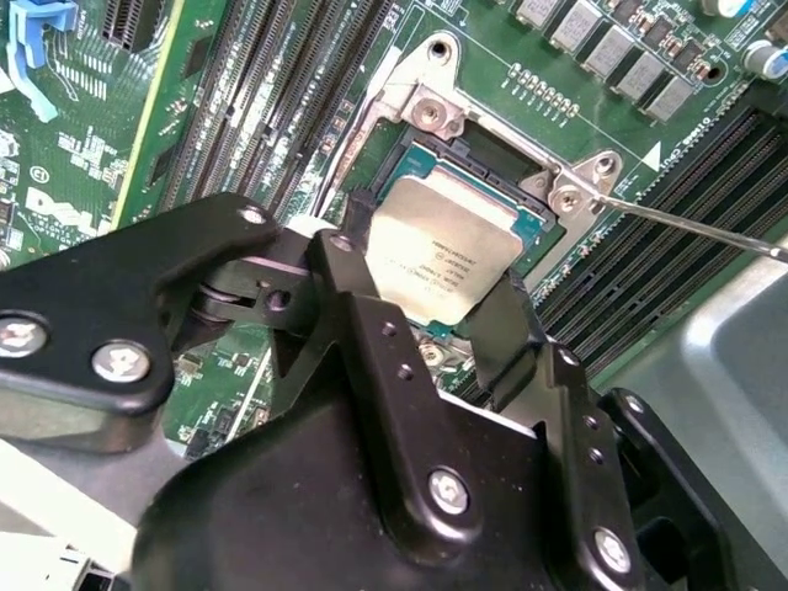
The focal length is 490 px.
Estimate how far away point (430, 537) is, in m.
0.058
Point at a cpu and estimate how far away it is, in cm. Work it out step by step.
Position in the image: (437, 254)
Edges: (383, 197), (496, 281)
Apparent size = √((496 - 383)² + (281 - 197)²) = 141 px
Actual size ≈ 4.3 cm
Distance = focal length · actual size / apparent size = 490 · 4.3 / 141 = 14.9 cm
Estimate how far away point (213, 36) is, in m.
0.115
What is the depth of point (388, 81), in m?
0.124
